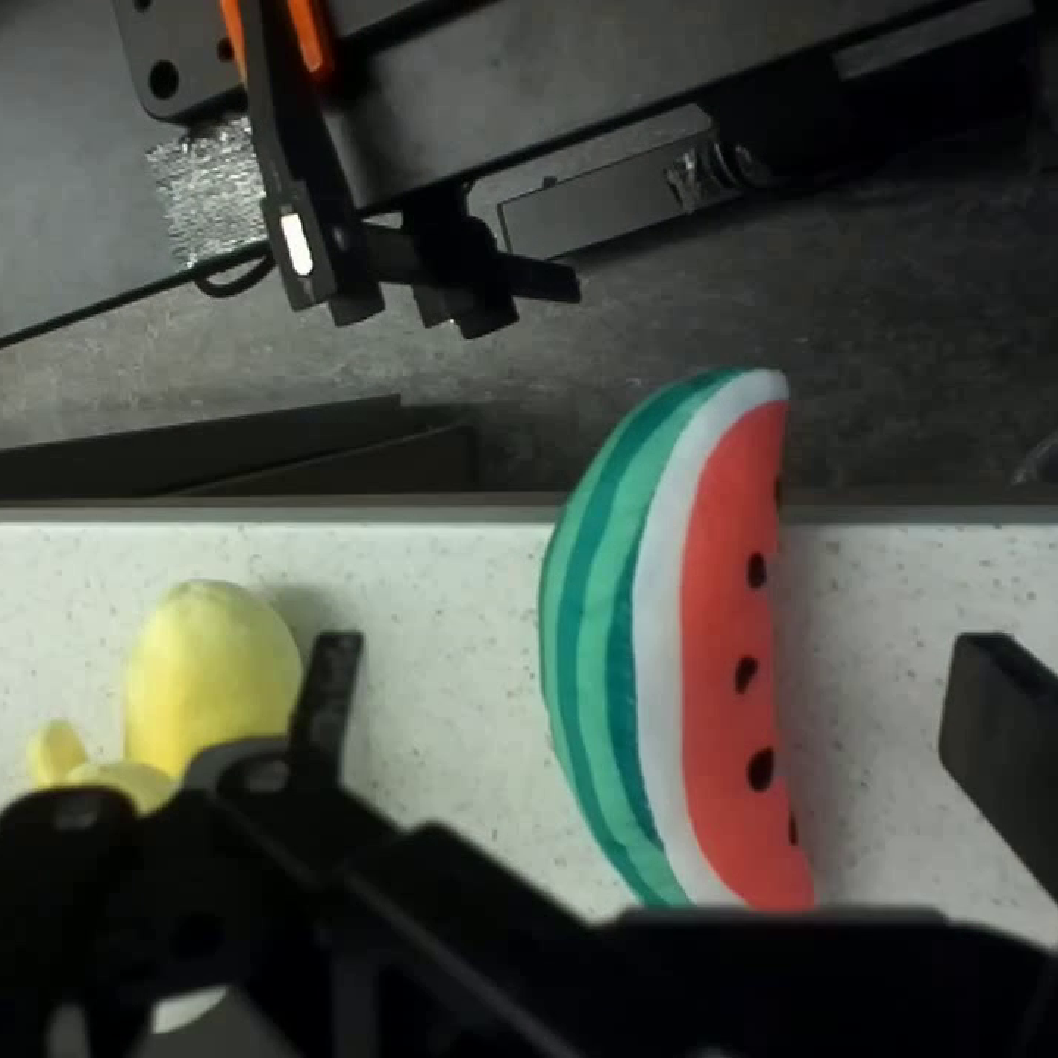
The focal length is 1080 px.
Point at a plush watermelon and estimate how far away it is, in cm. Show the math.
Pixel: (663, 545)
Edge pixels: (542, 651), (772, 639)
Apparent span = √((772 - 542)² + (651 - 639)²) = 230 px
Actual span ≈ 4.9 cm
Depth = focal length × actual span / apparent span = 1080 × 4.9 / 230 = 23.0 cm
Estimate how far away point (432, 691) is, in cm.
29.9
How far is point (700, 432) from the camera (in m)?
0.226
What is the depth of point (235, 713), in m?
0.278
